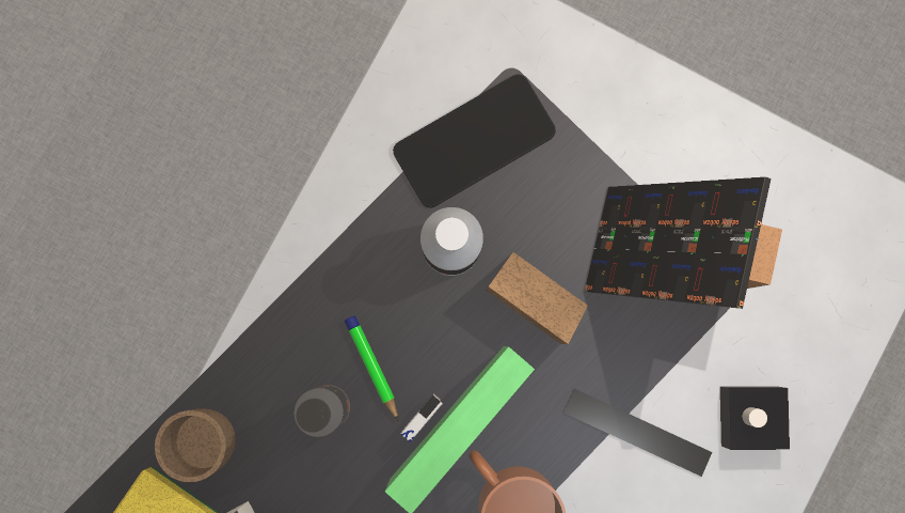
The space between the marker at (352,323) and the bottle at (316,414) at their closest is 30 millimeters.
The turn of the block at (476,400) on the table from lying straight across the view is 49°.
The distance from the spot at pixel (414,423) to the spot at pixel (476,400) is 86 millimeters.
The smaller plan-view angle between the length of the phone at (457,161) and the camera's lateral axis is 30°.
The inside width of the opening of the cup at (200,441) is 59 millimeters.
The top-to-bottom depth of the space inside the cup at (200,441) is 56 millimeters.
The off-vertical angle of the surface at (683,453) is 90°.
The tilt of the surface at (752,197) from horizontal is 65°.
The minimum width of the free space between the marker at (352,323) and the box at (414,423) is 9 millimeters.
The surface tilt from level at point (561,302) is 55°.
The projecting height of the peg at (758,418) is 23 millimeters.
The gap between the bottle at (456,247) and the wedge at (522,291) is 25 millimeters.
